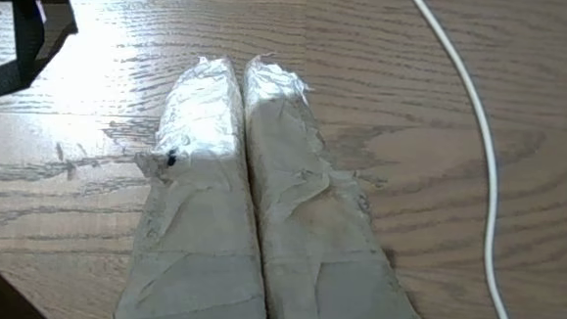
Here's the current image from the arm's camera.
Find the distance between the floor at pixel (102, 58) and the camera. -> Around 571 mm
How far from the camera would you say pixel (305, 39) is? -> Around 603 mm
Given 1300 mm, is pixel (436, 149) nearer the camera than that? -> Yes
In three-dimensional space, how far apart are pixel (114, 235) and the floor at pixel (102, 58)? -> Around 167 mm
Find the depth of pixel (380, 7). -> Around 614 mm
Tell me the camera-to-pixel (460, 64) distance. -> Around 629 mm
